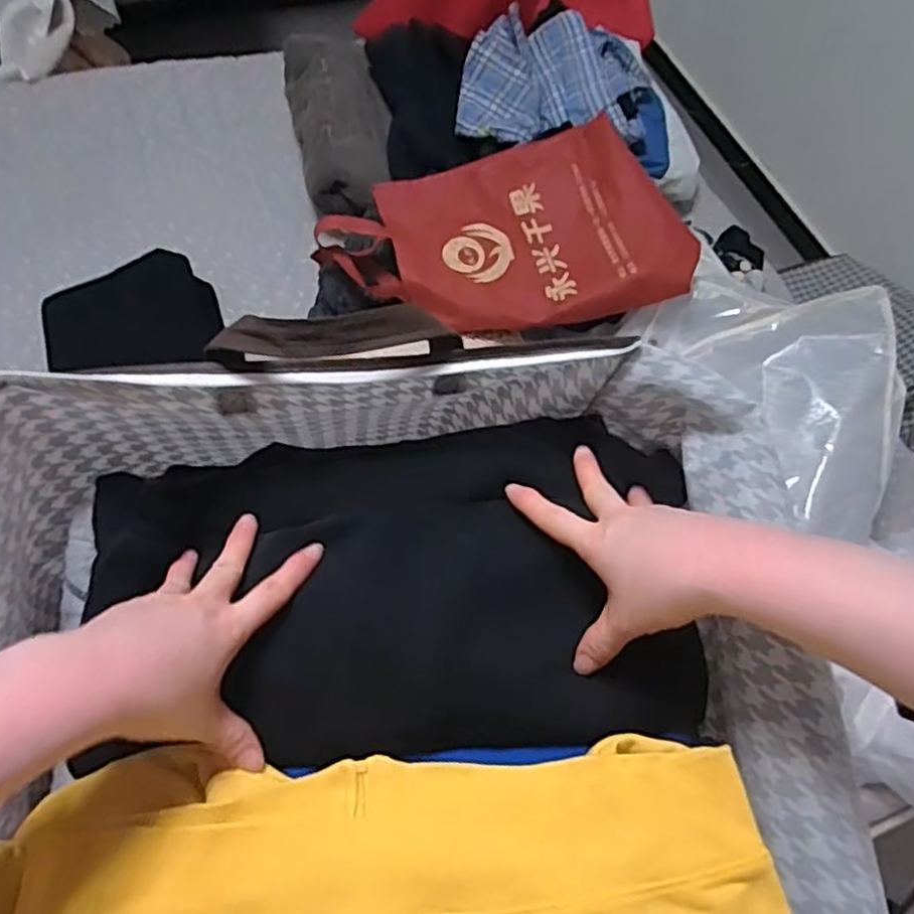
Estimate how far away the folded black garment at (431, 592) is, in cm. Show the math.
Endpoints: (94, 547), (687, 503)
Real span ≈ 38.1 cm
Span in the image = √((687 − 94)² + (547 − 503)²) = 595 px
Focal length ≈ 700 px
Distance = focal length × real span / span in the image = 700 × 38.1 / 595 = 44.8 cm
